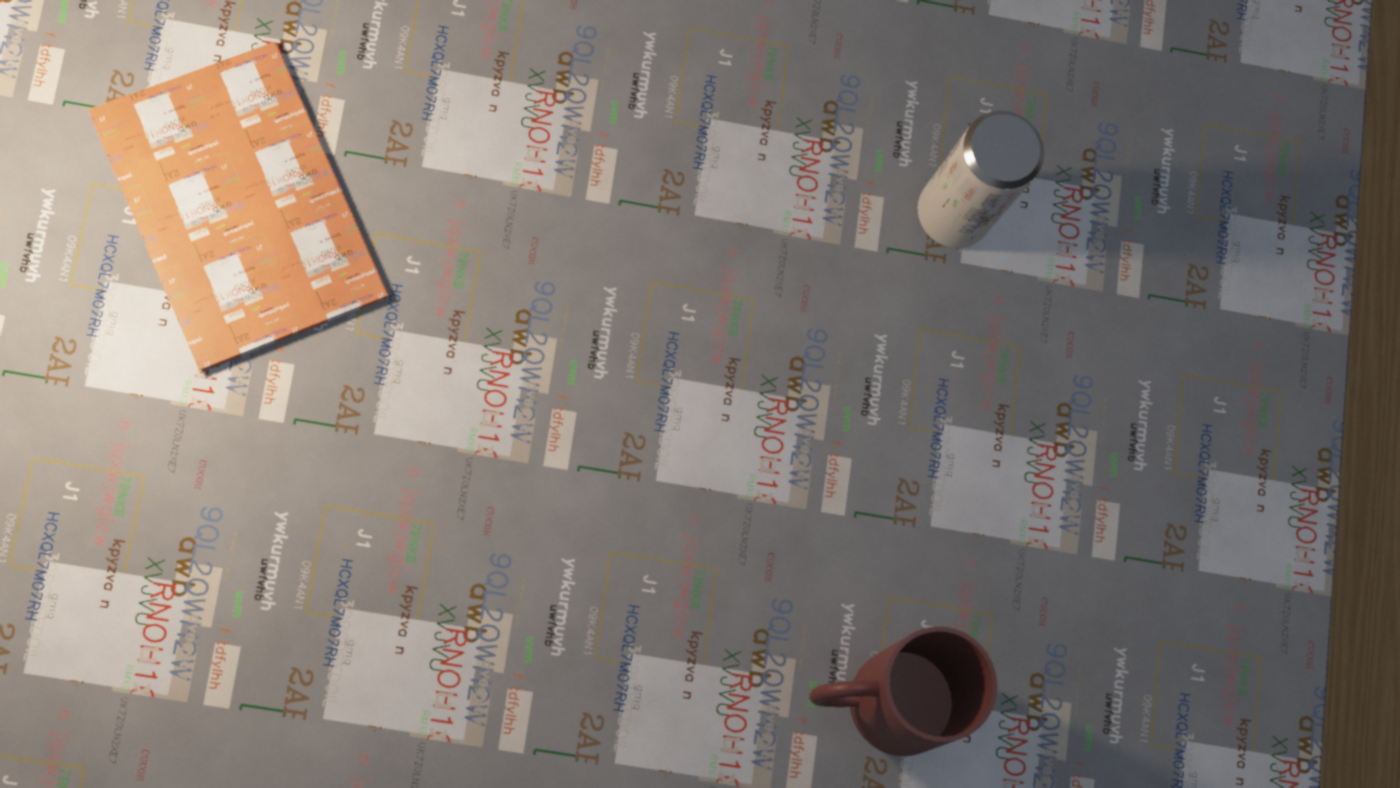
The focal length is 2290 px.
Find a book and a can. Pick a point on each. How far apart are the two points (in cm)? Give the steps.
Book: at (238, 206), depth ≈ 150.4 cm
Can: at (980, 179), depth ≈ 145.2 cm
Offset across the image ≈ 48.1 cm
Depth offset = 150.4 - 145.2 = 5.2 cm
Straight-line distance = √(offset across the image² + depth offset²) = √(48.1² + 5.2²) = 48.4 cm
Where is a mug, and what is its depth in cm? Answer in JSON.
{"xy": [923, 690], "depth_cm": 149.8}
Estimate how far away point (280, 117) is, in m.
1.522
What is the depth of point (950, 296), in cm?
157.0
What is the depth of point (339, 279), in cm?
150.2
